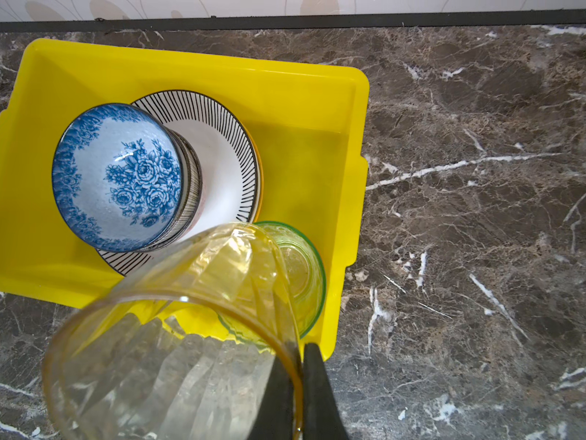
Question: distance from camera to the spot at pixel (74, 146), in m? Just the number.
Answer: 0.221

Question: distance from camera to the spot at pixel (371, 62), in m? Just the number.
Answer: 0.325

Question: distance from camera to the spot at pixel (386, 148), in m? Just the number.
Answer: 0.309

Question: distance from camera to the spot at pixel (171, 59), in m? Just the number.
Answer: 0.246

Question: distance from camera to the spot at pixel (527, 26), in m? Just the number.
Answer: 0.306

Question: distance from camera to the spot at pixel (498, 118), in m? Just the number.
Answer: 0.297

